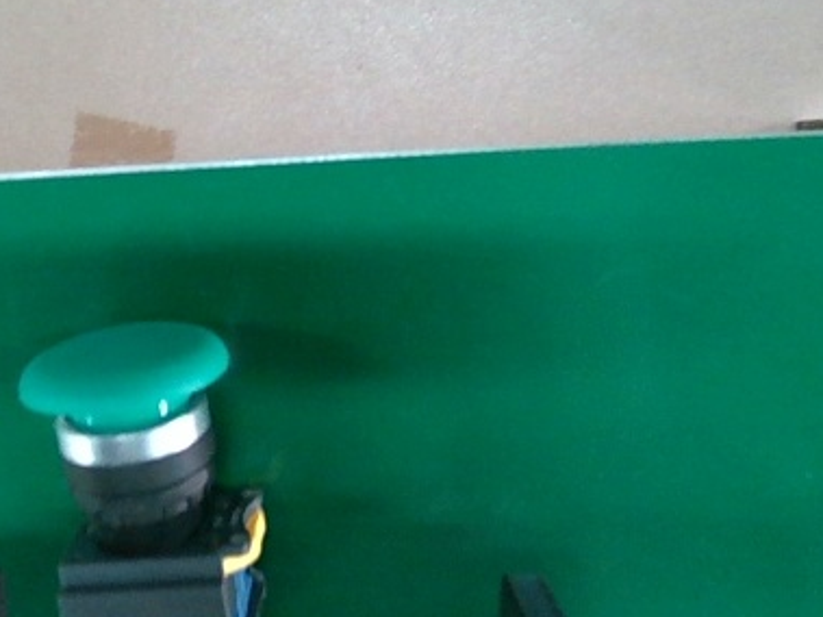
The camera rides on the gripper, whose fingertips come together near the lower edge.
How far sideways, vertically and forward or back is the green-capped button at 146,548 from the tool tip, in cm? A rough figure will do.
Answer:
left: 2 centimetres; up: 1 centimetre; back: 1 centimetre
